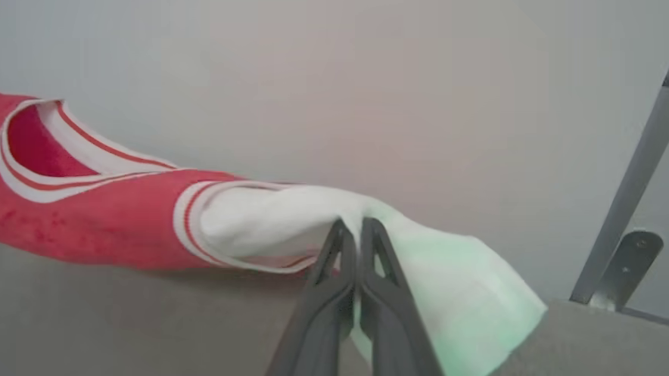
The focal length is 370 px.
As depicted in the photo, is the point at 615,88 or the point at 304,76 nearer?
the point at 615,88

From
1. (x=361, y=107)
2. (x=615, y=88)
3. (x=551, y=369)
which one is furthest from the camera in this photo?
(x=361, y=107)

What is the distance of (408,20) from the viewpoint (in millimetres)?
342

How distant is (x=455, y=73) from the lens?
355mm

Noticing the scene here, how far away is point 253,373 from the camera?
0.843ft

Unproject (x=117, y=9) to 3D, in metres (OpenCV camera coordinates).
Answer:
(-0.265, -0.218, 0.450)

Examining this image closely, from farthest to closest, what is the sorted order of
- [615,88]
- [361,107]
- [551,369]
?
1. [361,107]
2. [615,88]
3. [551,369]

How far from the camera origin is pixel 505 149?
382 mm

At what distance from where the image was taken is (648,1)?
0.874 ft

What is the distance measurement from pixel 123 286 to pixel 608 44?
1.502ft

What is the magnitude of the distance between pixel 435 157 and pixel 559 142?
0.126 metres

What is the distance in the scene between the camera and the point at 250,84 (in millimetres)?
452

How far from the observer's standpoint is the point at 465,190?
43.0 cm

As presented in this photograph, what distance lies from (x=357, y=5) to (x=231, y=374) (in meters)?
0.326

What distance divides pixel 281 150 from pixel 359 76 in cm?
15.6

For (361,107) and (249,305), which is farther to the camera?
(361,107)

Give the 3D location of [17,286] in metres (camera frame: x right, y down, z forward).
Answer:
(-0.280, 0.087, 0.340)

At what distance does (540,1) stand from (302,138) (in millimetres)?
293

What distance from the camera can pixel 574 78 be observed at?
0.318m

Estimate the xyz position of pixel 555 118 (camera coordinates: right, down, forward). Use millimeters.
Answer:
(213, -67, 345)

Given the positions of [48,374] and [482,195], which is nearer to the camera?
[48,374]

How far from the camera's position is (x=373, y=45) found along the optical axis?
36.9 centimetres

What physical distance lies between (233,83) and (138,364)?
1.031 ft
